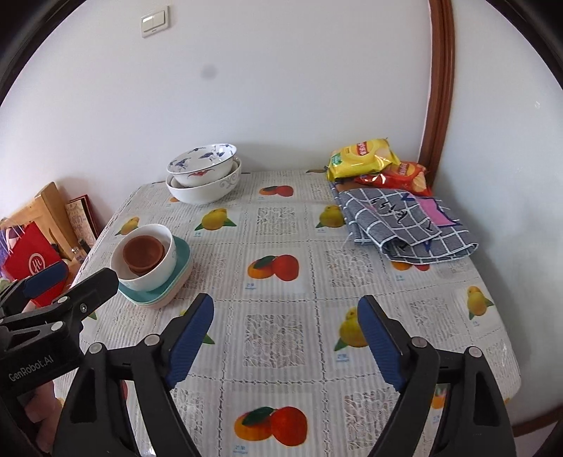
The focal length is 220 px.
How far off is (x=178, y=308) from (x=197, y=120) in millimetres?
502

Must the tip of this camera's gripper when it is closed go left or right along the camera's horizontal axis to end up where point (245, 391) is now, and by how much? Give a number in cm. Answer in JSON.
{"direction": "left", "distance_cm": 5.0}

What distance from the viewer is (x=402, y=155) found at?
61.0cm

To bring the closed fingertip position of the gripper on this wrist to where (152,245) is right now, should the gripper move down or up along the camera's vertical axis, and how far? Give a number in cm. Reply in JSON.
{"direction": "up", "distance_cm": 2.8}

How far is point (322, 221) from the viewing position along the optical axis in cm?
43.5

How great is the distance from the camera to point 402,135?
56.3 centimetres

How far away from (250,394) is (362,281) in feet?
0.778

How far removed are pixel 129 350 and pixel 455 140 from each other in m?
0.771

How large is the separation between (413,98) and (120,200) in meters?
1.074

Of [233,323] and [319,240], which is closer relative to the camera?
[233,323]

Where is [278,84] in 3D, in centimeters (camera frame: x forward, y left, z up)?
(46.7, 1.9, 41.0)

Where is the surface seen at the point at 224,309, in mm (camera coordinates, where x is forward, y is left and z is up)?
(299, 90, -103)

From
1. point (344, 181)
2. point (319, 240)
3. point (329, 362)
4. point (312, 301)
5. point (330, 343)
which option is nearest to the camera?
point (329, 362)

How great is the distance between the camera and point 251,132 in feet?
1.810

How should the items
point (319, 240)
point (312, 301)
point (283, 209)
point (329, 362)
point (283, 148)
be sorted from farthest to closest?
point (283, 148)
point (283, 209)
point (319, 240)
point (312, 301)
point (329, 362)

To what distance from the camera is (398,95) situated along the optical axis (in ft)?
1.555

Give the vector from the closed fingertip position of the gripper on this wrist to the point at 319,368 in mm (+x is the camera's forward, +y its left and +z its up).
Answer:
(104, -40, -124)

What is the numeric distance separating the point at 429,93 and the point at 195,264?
2.617 ft

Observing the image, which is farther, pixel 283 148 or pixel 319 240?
pixel 283 148

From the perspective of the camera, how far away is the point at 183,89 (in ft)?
1.458

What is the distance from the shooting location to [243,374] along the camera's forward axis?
23.0 cm

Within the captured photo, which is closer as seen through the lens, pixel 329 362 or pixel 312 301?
pixel 329 362

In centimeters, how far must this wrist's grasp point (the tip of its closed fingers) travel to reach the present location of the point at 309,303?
18.8

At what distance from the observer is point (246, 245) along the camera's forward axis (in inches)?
15.47

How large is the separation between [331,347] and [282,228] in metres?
0.246

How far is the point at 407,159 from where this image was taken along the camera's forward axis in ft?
2.021

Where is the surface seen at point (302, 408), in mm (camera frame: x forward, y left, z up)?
(197, -19, -197)
